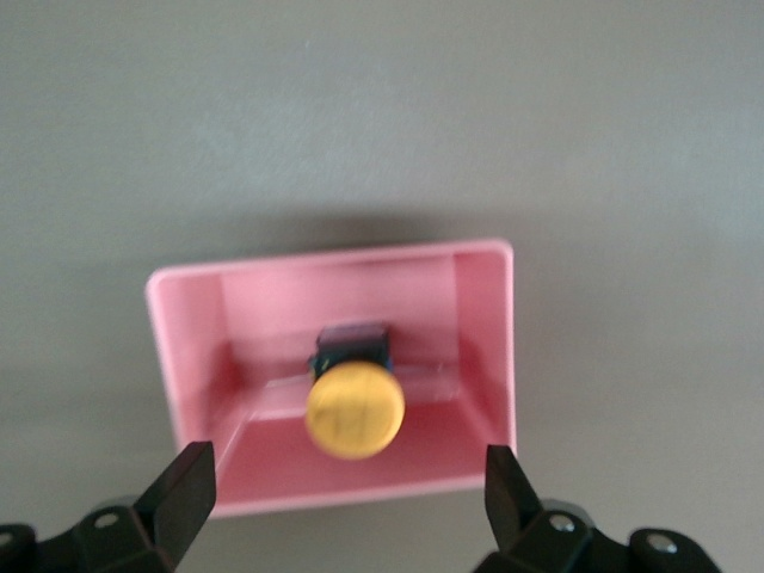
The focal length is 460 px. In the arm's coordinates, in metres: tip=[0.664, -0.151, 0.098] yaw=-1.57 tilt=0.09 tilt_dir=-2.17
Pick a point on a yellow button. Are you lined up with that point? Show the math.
Yellow button: pixel (356, 405)
Spot straight below the gripper: (353, 430)
Error right in the image ≈ 0.002 m
Error up in the image ≈ 0.010 m
Image right, in the arm's axes = (cos(yaw), sin(yaw)) = (cos(-1.57), sin(-1.57)) = (0.001, -1.000)
Image up, in the arm's axes = (-sin(yaw), cos(yaw)) = (1.000, 0.001)
Move = error right · image right + error up · image up = 0.002 · (0.001, -1.000) + 0.010 · (1.000, 0.001) = (0.010, -0.002) m
Goal = tip + move = (0.664, -0.151) + (0.010, -0.002) = (0.674, -0.153) m
Distance to move = √(0.010² + (-0.002)²) = 0.010 m
Lined up (within 0.02 m)? 0.010 < 0.02, so yes
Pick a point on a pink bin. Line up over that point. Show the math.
Pink bin: pixel (236, 325)
Spot straight below the gripper: (353, 430)
Error right in the image ≈ -0.061 m
Error up in the image ≈ 0.025 m
Image right, in the arm's axes = (cos(yaw), sin(yaw)) = (cos(-1.57), sin(-1.57)) = (0.001, -1.000)
Image up, in the arm's axes = (-sin(yaw), cos(yaw)) = (1.000, 0.001)
Move = error right · image right + error up · image up = -0.061 · (0.001, -1.000) + 0.025 · (1.000, 0.001) = (0.025, 0.061) m
Goal = tip + move = (0.664, -0.151) + (0.025, 0.061) = (0.689, -0.090) m
Distance to move = √(0.025² + 0.061²) = 0.066 m
Already lined up (within 0.02 m)? 0.066 ≥ 0.02, so no
